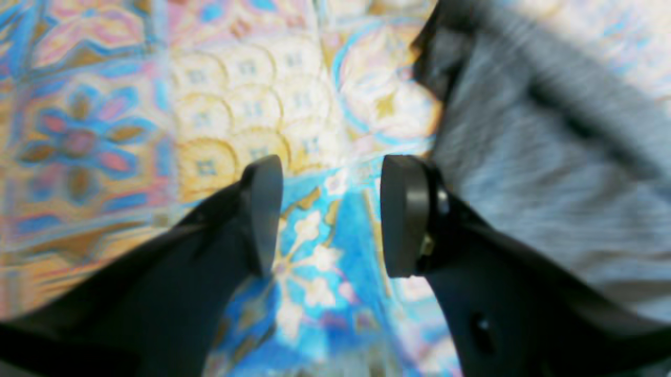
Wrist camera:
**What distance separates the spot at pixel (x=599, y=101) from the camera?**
about 151 mm

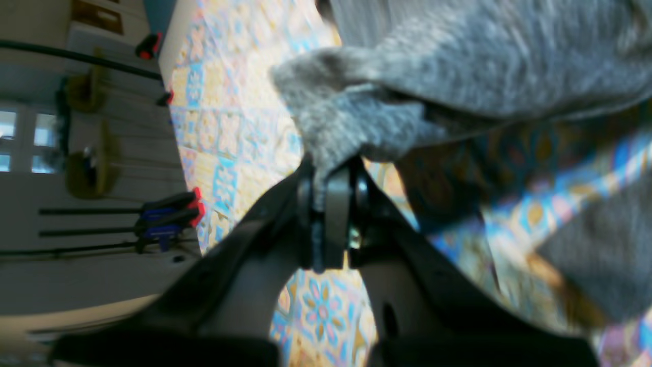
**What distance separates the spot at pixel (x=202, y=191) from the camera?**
about 556 mm

